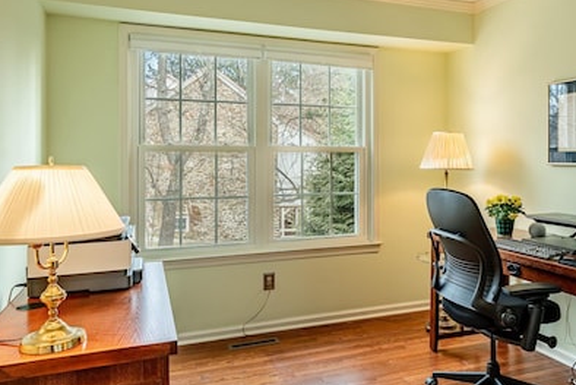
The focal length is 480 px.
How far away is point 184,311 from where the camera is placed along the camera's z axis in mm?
3342

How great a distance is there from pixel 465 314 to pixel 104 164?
2.31 meters

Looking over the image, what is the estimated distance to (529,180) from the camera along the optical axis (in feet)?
9.95

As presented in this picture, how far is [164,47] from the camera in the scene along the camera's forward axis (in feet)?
10.6

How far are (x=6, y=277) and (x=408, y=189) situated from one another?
8.88 ft

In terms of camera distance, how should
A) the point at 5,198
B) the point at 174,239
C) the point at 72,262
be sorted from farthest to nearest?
the point at 174,239, the point at 72,262, the point at 5,198

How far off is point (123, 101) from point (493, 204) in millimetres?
2406

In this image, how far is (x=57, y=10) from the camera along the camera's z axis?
295 cm

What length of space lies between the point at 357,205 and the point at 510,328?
1810mm

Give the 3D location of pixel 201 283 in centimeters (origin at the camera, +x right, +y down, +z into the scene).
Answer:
(-57, 60, 335)

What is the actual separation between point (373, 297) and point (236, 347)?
3.71ft

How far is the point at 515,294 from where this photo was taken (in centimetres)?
208

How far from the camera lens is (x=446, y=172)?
367cm

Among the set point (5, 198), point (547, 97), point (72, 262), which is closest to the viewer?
point (5, 198)

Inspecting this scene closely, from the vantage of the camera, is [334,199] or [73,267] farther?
[334,199]

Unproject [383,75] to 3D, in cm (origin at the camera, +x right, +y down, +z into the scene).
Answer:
(76, -92, 368)

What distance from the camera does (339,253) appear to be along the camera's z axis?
364cm

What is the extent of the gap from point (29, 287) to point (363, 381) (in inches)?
67.6

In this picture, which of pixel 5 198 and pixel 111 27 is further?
pixel 111 27

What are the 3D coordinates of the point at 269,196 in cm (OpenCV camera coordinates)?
(-12, 3, 349)

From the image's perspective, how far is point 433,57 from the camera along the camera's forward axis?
12.4 feet

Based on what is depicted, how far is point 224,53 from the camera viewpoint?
3.31m
